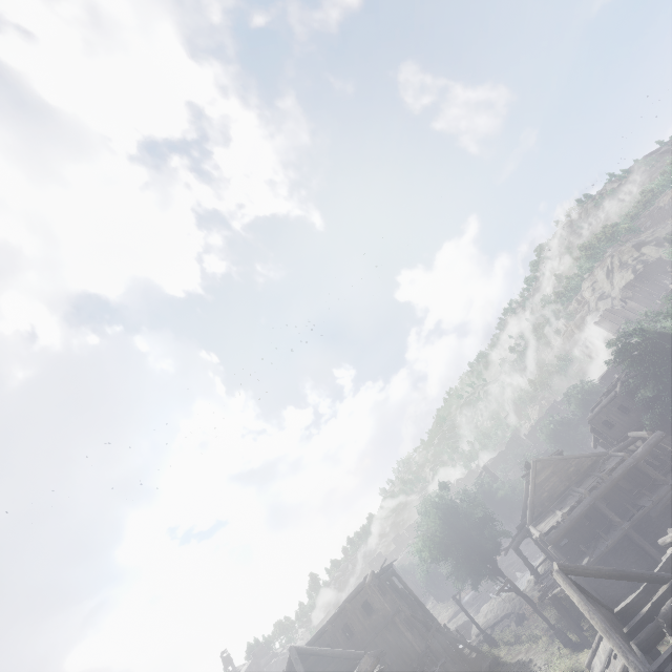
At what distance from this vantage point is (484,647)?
30875 millimetres

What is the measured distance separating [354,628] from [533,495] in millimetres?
17664

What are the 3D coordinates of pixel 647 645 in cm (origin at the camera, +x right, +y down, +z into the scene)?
(1188, 1180, 1282)

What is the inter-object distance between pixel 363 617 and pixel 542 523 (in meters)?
15.6

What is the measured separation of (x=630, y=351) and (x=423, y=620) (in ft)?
97.5

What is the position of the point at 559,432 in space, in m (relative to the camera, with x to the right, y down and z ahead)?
(46.44, 20.00, 69.94)

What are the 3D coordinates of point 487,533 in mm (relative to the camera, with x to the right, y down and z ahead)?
(15043, 19623, 33312)

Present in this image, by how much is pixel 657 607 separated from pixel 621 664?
3.08 metres

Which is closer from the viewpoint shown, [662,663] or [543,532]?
[662,663]

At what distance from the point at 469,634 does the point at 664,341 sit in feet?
167

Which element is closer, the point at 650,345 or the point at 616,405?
the point at 650,345

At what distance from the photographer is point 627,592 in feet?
74.5

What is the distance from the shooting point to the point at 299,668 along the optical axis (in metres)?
21.1

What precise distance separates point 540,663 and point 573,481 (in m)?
12.5

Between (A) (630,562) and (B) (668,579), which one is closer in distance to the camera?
(B) (668,579)

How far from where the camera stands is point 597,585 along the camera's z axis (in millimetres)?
23469

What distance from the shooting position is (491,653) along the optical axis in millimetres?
28344

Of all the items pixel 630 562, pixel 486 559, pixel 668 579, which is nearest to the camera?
pixel 668 579

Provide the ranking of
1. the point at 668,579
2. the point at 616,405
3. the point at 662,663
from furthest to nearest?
the point at 616,405, the point at 668,579, the point at 662,663

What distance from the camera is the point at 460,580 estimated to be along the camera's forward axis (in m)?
33.1

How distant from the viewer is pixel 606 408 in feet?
110

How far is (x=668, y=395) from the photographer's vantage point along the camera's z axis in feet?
93.9

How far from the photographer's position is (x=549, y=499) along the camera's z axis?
2703 cm
